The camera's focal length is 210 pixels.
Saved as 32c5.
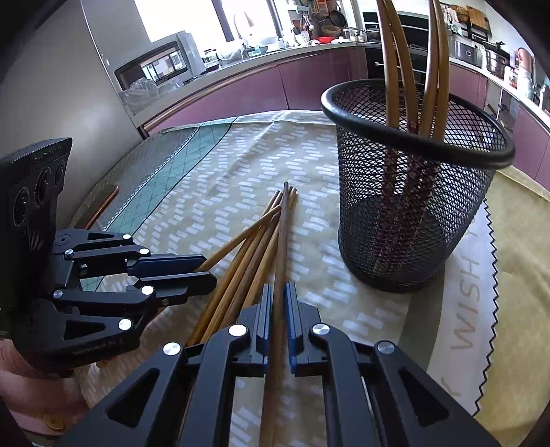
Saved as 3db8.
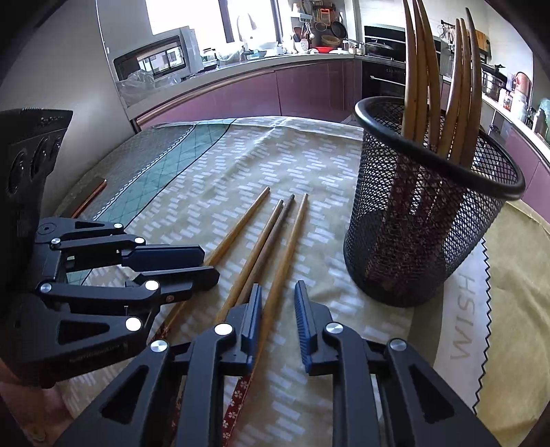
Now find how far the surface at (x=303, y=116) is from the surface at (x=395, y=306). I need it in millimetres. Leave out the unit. 1355
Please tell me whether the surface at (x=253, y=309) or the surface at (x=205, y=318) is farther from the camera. surface at (x=205, y=318)
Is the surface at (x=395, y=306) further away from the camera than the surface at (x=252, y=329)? Yes
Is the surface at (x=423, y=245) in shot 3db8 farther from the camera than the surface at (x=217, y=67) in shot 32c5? No
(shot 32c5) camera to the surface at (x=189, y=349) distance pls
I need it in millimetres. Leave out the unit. 71
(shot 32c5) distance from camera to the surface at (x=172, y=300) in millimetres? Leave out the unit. 114
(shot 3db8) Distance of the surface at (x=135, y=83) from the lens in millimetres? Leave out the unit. 381
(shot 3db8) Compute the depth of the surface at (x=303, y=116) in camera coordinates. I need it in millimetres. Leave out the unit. 1185
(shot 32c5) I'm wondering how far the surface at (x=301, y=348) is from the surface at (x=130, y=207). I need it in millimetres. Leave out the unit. 296
